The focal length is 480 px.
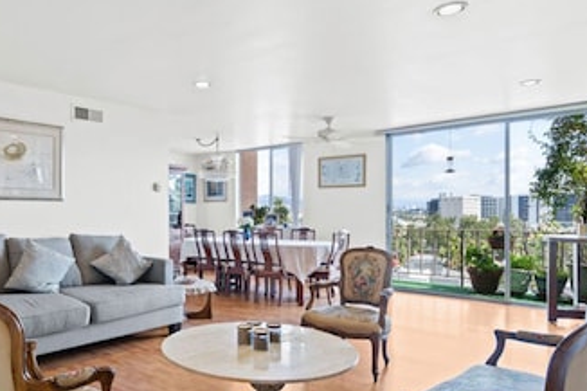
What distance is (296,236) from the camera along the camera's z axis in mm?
7849

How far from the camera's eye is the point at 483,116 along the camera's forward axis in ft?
22.8

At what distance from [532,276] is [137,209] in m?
5.46

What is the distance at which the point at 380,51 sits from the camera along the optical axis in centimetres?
409

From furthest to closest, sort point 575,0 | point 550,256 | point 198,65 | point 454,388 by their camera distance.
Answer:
point 550,256 > point 198,65 > point 575,0 > point 454,388

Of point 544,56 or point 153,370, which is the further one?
point 544,56

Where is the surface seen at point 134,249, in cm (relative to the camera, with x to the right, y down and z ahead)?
(-170, 57, 484)

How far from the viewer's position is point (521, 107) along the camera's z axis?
653 cm

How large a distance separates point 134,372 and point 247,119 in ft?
13.3

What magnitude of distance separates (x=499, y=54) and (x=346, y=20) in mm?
1578

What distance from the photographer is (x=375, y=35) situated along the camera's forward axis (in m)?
3.70

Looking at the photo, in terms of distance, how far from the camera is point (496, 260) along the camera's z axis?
298 inches

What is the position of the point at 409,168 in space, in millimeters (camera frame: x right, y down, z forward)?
(1624, -387, 7944)

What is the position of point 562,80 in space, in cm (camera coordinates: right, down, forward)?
(240, -106, 530)

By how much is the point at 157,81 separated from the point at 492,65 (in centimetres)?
292

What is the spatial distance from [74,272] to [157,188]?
1743 millimetres

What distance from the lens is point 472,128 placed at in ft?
24.3

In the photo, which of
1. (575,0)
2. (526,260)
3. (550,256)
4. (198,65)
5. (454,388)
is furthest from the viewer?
(526,260)

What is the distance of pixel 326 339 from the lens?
2.98 metres

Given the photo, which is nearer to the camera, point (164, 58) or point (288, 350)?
point (288, 350)

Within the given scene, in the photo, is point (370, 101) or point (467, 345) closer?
point (467, 345)

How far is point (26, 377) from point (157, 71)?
125 inches

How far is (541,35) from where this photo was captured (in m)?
3.96
